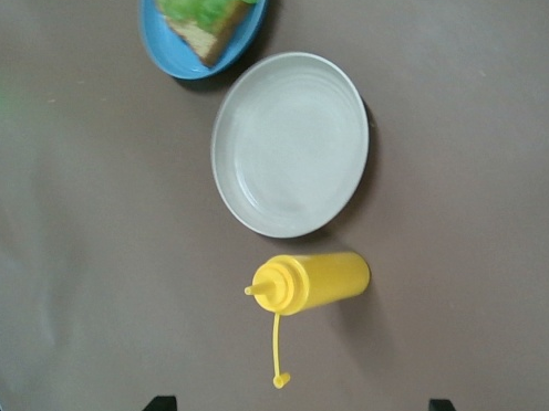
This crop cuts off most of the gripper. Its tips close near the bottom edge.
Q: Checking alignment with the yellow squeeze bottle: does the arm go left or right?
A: That's left.
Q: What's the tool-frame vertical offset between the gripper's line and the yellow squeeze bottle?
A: 0.02 m up in the tool frame.
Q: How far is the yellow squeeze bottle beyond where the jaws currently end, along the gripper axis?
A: About 0.15 m along the axis.
